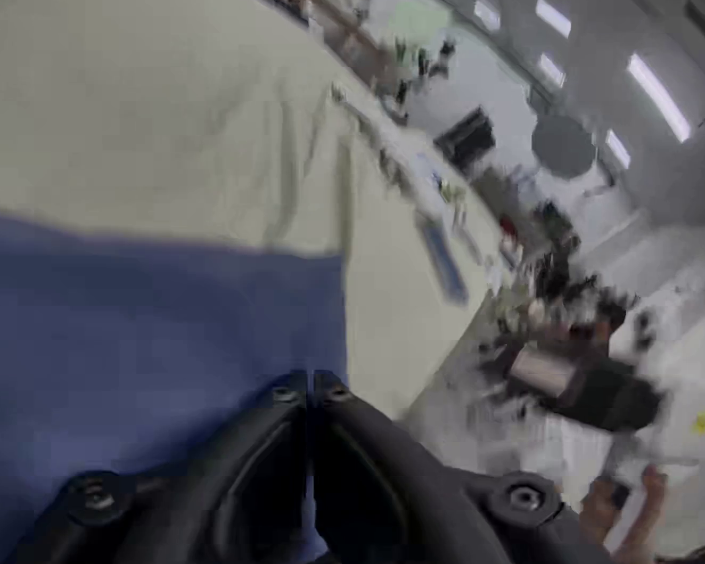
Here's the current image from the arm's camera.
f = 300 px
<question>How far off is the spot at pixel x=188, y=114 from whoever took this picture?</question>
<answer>I'd estimate 7.4 inches.</answer>
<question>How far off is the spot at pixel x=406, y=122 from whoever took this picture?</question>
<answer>I'd estimate 158.9 inches.</answer>
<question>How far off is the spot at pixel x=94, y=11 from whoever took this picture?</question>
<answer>I'd estimate 5.1 inches.</answer>
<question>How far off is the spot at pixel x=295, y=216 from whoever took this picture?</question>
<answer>I'd estimate 9.2 inches.</answer>
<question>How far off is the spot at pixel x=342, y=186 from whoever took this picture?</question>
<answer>I'd estimate 12.7 inches.</answer>
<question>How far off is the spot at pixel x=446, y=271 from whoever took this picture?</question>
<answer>I'd estimate 17.4 inches.</answer>
